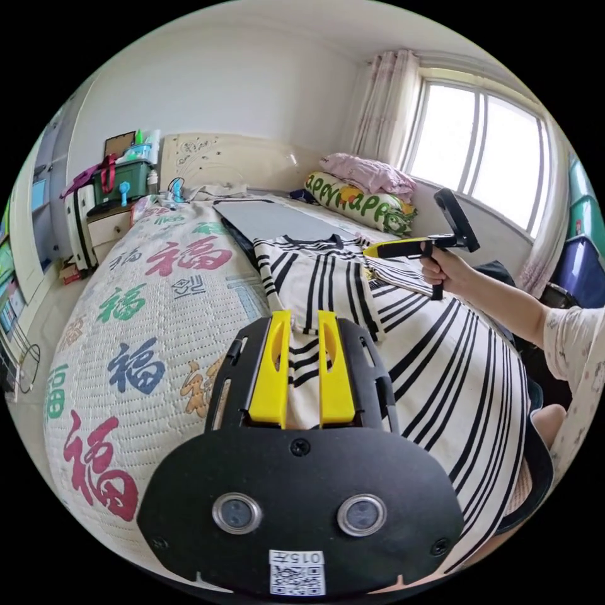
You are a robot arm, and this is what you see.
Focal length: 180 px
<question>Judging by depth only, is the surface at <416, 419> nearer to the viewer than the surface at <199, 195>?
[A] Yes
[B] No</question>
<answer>[A]</answer>
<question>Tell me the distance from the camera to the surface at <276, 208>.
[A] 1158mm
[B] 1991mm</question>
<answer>[A]</answer>
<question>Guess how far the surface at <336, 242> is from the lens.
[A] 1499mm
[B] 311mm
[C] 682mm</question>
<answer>[C]</answer>
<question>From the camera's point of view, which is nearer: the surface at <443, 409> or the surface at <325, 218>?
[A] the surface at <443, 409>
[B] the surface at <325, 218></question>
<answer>[A]</answer>
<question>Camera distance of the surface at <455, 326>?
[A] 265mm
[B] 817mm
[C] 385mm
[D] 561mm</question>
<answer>[C]</answer>
